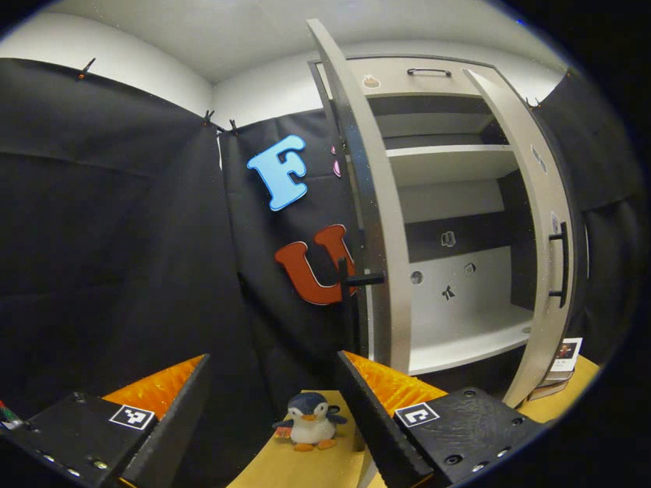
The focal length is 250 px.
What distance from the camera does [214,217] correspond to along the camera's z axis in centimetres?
91.9

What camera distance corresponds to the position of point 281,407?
1.01 metres

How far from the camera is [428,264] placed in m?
0.64

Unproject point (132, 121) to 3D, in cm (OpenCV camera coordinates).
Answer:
(-56.0, -44.3, 51.2)

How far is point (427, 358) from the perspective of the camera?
0.42 meters

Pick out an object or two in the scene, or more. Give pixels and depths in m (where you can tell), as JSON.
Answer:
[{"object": "black bar handle", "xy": [564, 266]}, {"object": "tall pale grey cabinet", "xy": [454, 306], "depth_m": 0.630}]

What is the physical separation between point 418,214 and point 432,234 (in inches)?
2.73

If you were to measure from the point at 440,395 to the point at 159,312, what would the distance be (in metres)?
0.75

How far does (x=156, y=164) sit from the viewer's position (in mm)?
631

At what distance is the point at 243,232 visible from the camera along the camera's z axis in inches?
40.20

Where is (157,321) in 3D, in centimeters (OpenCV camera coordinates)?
(-47.4, 25.7, 57.5)

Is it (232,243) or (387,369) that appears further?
(232,243)

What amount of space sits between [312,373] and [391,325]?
103.2 cm

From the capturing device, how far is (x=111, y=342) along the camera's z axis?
0.41 metres

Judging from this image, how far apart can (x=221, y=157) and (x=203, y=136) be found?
0.15 metres

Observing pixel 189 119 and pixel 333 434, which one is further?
pixel 189 119

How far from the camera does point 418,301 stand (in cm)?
63.8

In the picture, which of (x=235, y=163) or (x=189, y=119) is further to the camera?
(x=235, y=163)
